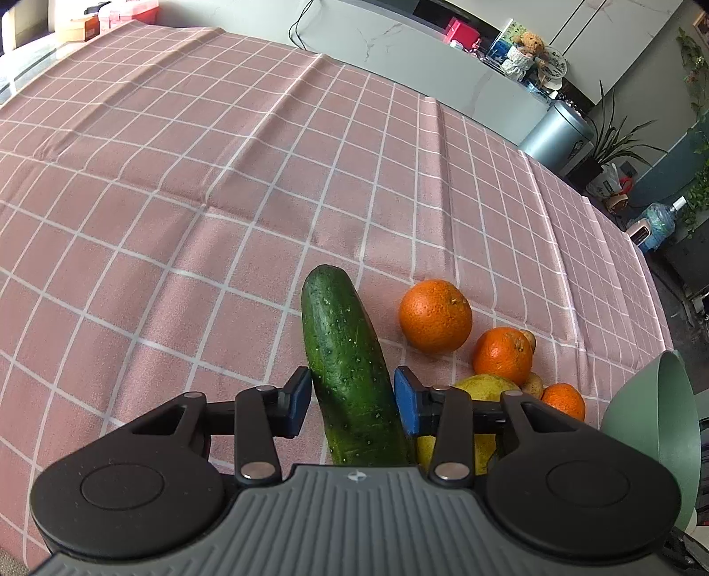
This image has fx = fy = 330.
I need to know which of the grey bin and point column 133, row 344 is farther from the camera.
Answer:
The grey bin
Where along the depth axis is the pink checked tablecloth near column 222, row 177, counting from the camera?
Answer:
21.7 cm
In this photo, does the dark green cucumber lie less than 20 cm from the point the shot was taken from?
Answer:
Yes
